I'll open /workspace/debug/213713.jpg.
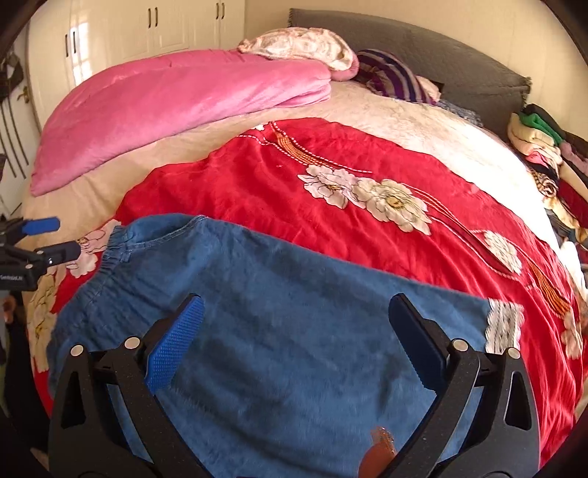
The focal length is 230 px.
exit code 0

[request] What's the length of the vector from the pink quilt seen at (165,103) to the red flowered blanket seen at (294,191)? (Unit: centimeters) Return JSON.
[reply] {"value_cm": 43.0}
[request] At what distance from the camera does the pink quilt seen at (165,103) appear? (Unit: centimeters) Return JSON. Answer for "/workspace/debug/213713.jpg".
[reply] {"value_cm": 42.3}
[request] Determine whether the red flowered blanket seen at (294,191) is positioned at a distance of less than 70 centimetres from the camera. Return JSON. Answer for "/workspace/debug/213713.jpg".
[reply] {"value": true}
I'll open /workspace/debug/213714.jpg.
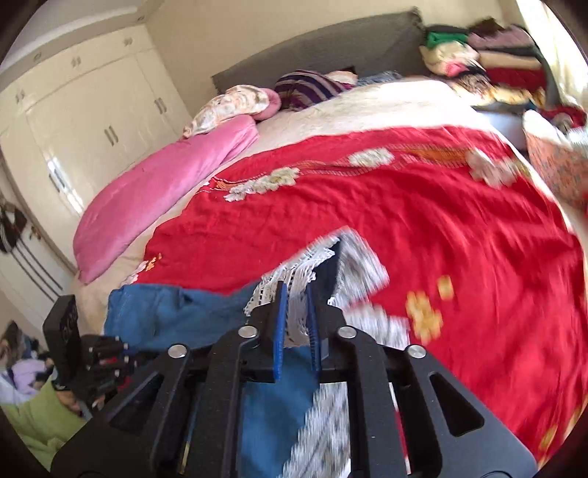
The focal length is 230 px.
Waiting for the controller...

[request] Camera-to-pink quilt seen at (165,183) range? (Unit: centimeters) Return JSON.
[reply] {"value_cm": 78.0}
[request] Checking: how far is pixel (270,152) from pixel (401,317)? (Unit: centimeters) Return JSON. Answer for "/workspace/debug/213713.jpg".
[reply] {"value_cm": 35.6}
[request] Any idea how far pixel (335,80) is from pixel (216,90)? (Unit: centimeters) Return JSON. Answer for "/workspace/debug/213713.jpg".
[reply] {"value_cm": 90.0}
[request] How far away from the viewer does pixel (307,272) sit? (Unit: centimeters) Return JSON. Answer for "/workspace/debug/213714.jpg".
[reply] {"value_cm": 14.0}
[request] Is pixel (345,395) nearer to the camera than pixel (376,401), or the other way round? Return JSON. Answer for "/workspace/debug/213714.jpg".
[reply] {"value": "pixel (376,401)"}
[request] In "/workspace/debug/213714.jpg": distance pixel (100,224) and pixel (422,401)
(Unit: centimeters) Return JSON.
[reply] {"value_cm": 102.9}
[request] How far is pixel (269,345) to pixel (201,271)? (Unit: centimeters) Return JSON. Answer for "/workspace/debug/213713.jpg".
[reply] {"value_cm": 9.5}
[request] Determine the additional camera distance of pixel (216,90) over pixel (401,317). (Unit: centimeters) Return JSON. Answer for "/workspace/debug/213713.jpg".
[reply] {"value_cm": 38.8}
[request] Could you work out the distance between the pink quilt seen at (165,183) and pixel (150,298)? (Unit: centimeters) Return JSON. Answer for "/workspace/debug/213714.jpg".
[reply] {"value_cm": 58.9}
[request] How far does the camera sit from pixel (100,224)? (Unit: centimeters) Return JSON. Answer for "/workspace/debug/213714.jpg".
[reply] {"value_cm": 66.6}
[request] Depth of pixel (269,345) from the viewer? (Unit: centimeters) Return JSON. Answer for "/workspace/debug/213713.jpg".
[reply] {"value_cm": 16.4}
